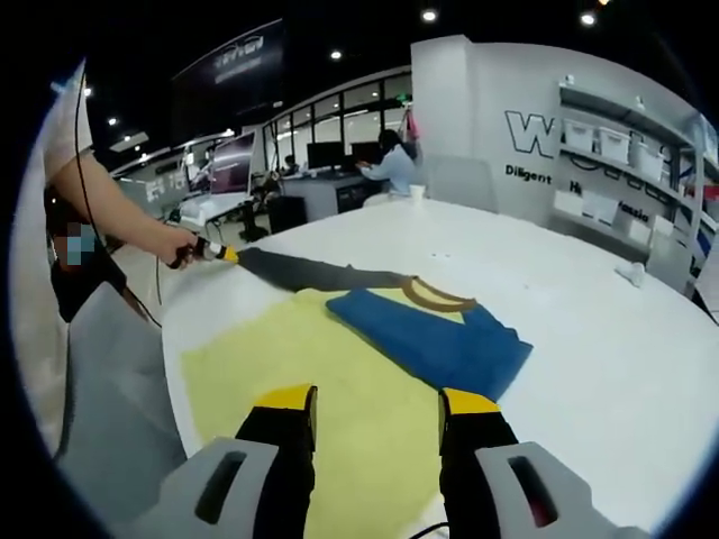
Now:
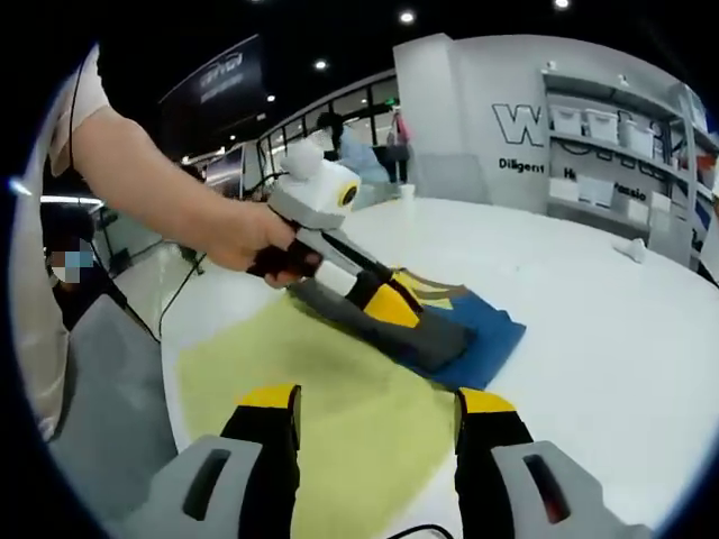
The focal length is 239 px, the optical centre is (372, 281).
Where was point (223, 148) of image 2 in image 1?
[229, 131]
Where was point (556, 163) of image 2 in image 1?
[563, 176]
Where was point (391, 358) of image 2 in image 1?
[403, 367]
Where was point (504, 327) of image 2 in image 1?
[512, 345]
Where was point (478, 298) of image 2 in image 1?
[488, 313]
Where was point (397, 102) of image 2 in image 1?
[409, 99]
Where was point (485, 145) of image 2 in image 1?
[494, 150]
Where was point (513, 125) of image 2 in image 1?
[524, 133]
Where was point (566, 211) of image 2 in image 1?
[569, 225]
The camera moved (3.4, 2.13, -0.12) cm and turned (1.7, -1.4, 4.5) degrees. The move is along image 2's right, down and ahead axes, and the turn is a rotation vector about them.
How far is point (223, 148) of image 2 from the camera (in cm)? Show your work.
In image 1: (229, 131)
Lens distortion: too large to triangulate
Depth by eye ≈ 473.6 cm
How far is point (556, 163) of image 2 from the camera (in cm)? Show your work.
In image 1: (563, 176)
Lens distortion: too large to triangulate
Depth by eye ≈ 161.9 cm
